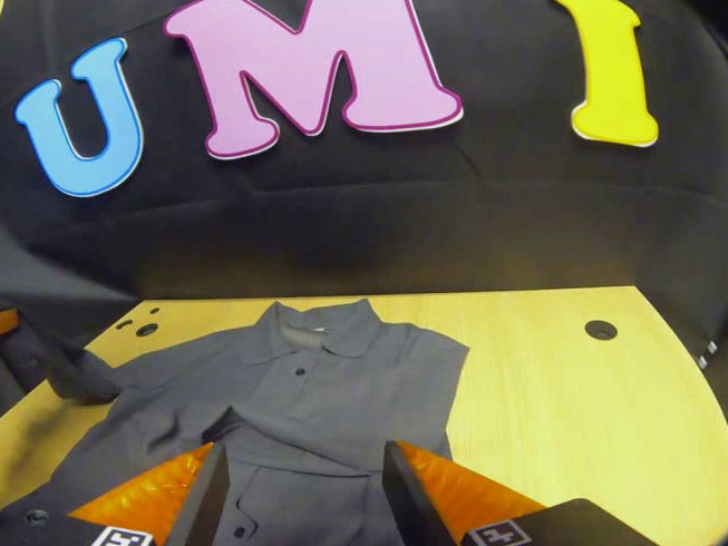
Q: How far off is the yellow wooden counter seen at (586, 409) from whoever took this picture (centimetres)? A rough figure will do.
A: The depth is 31 centimetres.
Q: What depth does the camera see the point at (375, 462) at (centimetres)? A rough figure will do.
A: That's 28 centimetres.
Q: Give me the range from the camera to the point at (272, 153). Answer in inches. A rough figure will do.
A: Roughly 18 inches.
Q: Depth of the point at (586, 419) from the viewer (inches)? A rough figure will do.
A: It's 12 inches away.
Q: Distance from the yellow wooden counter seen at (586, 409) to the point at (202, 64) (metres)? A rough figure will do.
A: Roughly 0.67 metres in a straight line.
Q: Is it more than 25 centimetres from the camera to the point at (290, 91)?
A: yes
